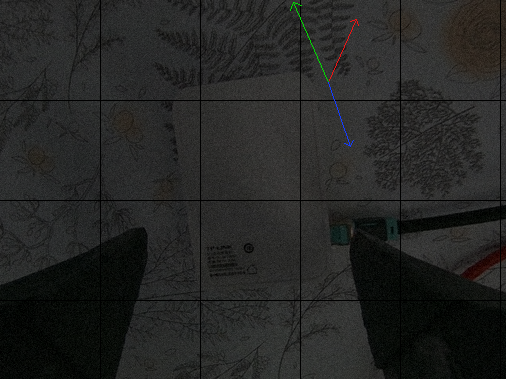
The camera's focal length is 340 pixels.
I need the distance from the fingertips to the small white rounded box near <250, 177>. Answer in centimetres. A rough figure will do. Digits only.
3
